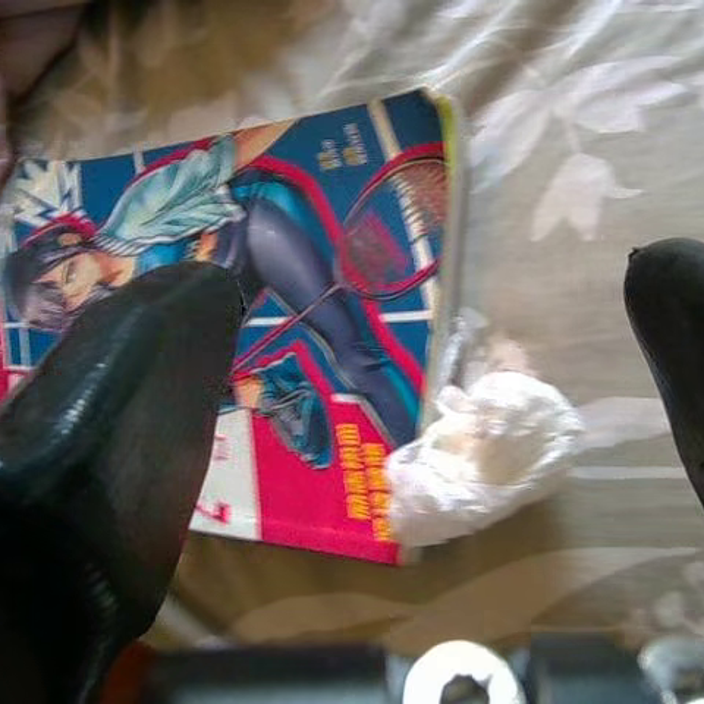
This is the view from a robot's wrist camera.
- nearer to lens (the comic book / the white tissue): The white tissue.
- the white tissue width: 0.051 m.
